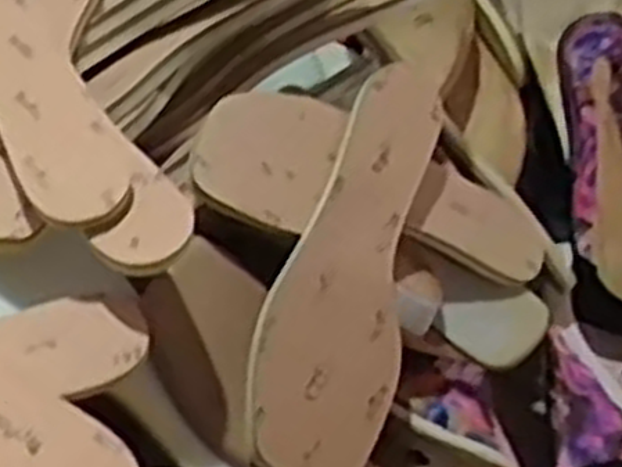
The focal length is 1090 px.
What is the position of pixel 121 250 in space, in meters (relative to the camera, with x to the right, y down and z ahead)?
(-0.091, 0.008, 0.515)

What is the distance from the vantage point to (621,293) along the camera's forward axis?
0.79m

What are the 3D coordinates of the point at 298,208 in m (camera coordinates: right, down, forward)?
(-0.007, -0.014, 0.602)

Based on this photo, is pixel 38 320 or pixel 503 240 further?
pixel 503 240

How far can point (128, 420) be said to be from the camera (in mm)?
572

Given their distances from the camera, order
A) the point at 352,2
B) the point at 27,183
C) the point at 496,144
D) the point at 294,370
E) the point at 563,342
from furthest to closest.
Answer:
1. the point at 496,144
2. the point at 563,342
3. the point at 352,2
4. the point at 294,370
5. the point at 27,183

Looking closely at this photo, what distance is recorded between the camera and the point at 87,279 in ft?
1.78

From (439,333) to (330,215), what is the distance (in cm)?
13.6

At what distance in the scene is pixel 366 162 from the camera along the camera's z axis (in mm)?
610

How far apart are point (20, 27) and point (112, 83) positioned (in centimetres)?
6.6

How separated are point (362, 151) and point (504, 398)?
0.31m

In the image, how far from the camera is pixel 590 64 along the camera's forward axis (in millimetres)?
760

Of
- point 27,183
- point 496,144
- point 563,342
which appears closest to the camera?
point 27,183

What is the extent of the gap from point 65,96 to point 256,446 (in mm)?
212

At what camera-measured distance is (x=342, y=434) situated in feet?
1.95

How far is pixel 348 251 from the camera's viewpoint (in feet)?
1.96

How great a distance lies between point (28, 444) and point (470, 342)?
28.6 centimetres

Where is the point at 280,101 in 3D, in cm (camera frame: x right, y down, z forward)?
(-1.7, -7.4, 61.5)

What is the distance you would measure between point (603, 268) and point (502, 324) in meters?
0.16

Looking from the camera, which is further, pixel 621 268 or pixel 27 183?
pixel 621 268

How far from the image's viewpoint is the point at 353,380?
600mm

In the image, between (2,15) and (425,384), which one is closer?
(2,15)

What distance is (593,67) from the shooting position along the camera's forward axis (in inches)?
29.87
